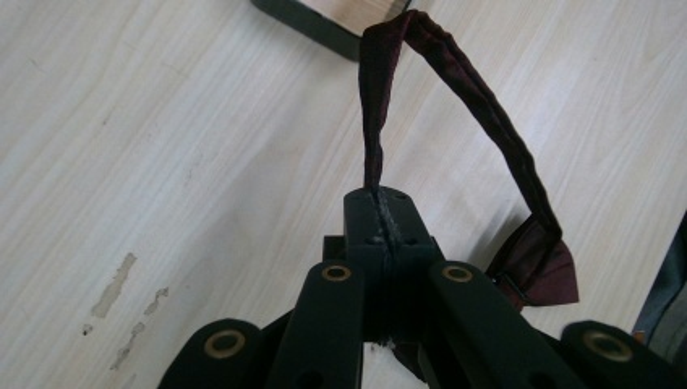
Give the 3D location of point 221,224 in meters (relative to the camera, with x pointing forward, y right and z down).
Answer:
(0.202, -0.069, 0.018)

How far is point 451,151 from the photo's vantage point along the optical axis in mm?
218

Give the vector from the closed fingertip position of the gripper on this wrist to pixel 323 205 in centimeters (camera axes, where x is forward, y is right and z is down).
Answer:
(9.5, -2.2, 0.0)

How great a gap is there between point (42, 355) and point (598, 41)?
0.39 m

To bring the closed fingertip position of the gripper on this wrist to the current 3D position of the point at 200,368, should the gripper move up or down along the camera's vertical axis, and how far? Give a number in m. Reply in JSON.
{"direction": "down", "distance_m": 0.019}

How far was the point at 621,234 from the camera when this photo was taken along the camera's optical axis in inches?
8.81

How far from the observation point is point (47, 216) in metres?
0.19

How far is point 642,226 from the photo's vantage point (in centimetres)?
22.5

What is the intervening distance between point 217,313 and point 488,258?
0.534ft

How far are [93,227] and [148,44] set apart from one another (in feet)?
0.36

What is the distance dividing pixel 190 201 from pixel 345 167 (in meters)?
0.09

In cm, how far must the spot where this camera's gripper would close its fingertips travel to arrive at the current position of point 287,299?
11.2

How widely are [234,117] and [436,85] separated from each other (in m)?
0.13

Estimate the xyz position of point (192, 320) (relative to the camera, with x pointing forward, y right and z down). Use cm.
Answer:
(19.5, -8.4, 7.1)

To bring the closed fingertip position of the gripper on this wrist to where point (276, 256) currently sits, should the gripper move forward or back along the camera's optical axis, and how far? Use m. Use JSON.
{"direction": "forward", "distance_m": 0.090}

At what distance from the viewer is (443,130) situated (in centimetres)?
21.9

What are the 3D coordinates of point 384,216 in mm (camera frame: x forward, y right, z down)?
(102, 12, 7)

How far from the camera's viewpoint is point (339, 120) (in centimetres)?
21.3

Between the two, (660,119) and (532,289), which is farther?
(660,119)

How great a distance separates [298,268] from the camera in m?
0.20

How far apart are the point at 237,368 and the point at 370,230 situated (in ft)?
0.16

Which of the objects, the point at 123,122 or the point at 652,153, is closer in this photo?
the point at 123,122

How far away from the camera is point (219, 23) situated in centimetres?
21.2

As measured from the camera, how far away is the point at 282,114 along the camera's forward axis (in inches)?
8.29

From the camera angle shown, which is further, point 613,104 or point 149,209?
point 613,104
